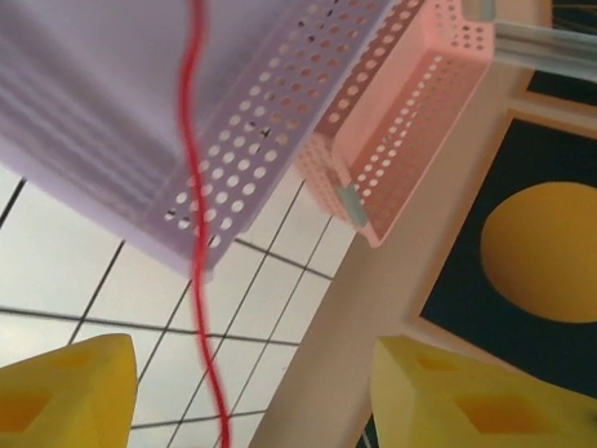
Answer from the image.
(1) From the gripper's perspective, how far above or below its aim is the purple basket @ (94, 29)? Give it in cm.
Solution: Up by 1.4 centimeters
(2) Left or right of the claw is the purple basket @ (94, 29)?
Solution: Left
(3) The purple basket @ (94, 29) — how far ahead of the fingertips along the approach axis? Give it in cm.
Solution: Approximately 24.2 centimeters
